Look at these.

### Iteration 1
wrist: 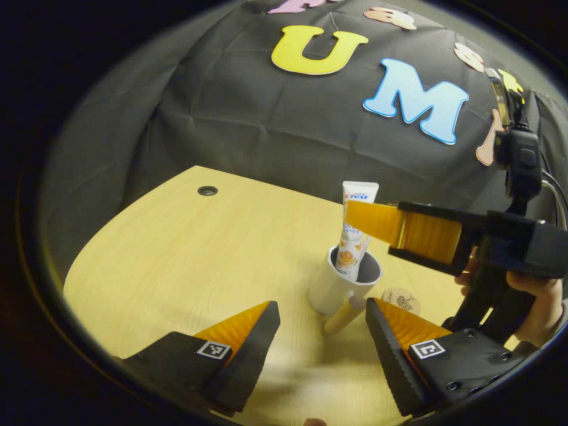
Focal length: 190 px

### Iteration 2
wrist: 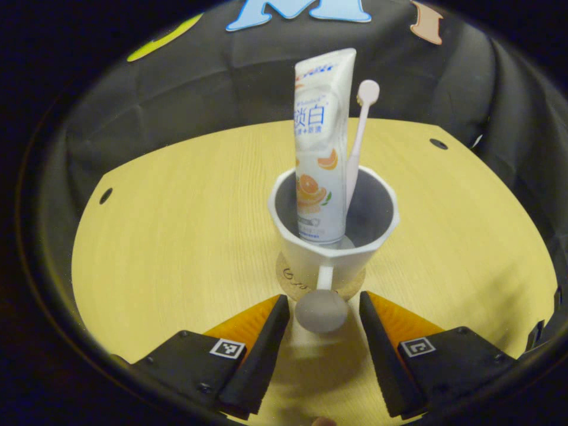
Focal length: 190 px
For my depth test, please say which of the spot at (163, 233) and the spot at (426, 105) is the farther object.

The farther one is the spot at (426, 105).

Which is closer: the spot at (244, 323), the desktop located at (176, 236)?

The spot at (244, 323).

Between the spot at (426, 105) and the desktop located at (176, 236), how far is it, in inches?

Looks like 30.2 in.

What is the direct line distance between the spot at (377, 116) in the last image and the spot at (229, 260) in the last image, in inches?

Close to 23.8 in.

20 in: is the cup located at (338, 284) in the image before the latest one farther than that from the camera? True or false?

False

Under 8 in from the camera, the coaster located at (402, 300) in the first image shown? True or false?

False

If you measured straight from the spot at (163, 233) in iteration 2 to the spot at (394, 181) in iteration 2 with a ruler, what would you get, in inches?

Roughly 12.9 in in a straight line.

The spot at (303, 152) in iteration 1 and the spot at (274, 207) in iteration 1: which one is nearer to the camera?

The nearer one is the spot at (274, 207) in iteration 1.

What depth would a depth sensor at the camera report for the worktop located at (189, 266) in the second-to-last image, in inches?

11.6 in.

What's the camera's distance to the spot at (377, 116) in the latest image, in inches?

Somewhere near 18.7 in.

